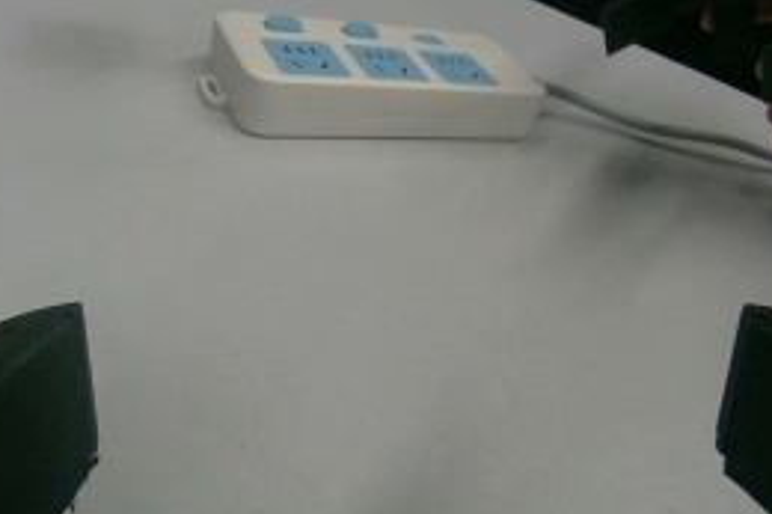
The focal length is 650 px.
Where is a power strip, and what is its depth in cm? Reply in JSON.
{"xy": [313, 78], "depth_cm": 27.9}
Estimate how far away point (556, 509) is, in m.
0.188
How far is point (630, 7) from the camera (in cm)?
31.7
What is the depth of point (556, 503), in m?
0.190
